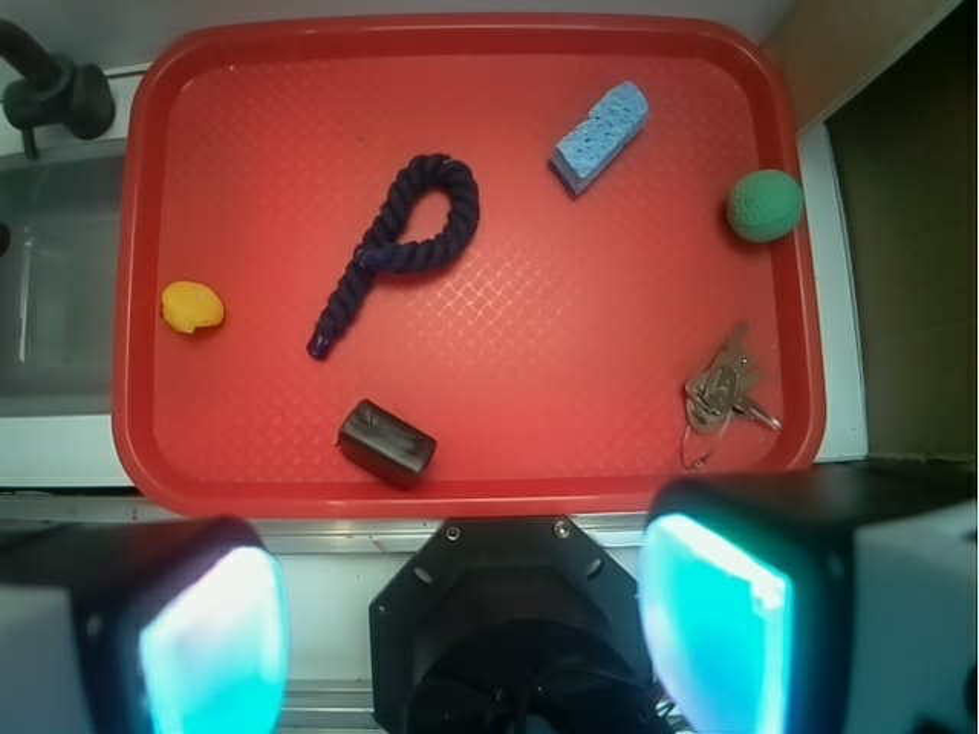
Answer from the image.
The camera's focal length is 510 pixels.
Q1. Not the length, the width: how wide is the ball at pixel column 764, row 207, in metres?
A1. 0.040

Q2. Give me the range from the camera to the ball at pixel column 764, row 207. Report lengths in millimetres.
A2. 274

